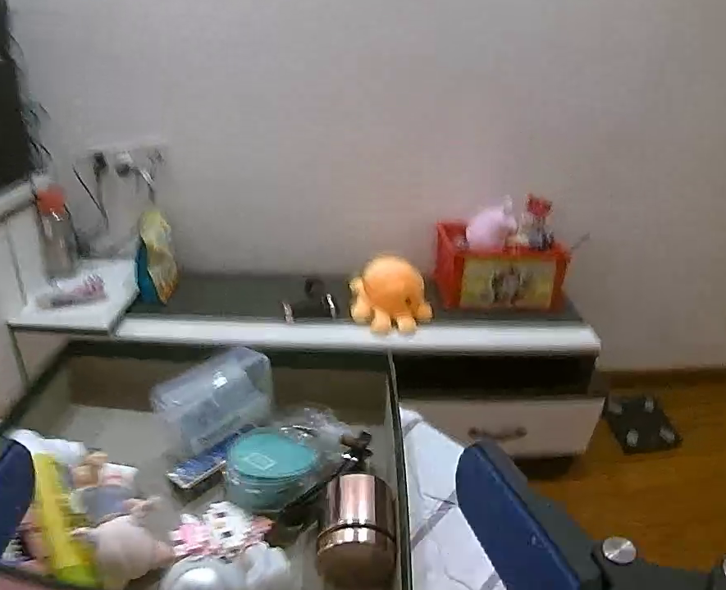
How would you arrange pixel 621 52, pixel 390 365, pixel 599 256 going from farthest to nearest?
pixel 599 256 > pixel 621 52 > pixel 390 365

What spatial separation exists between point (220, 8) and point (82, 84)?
443 mm

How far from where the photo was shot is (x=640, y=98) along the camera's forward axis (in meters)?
1.268

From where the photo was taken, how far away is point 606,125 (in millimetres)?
1301

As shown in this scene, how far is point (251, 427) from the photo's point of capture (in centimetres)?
35.3

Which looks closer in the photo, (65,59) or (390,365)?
(390,365)

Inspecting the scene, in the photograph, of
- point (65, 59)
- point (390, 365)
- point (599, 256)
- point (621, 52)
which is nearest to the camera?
point (390, 365)

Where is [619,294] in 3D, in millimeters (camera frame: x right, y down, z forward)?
(864, -5, 1530)

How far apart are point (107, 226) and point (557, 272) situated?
124.5 centimetres

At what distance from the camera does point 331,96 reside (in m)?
1.235

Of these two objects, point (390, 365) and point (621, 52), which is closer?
point (390, 365)

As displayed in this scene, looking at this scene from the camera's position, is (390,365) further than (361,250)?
No

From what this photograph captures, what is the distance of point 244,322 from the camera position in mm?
1158

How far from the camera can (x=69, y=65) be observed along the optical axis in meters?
1.127

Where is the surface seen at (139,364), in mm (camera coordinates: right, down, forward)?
(-188, 60, 396)

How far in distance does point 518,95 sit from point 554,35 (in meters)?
0.212

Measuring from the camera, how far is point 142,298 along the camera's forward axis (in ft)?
4.051

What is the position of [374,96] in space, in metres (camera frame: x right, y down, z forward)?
(0.047, -0.508, 1.243)

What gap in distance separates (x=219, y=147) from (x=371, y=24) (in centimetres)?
52.2

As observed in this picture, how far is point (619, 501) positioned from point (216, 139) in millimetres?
1469

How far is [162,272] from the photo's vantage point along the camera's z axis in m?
1.254

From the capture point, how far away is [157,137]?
1.243m

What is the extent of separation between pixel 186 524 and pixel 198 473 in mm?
53
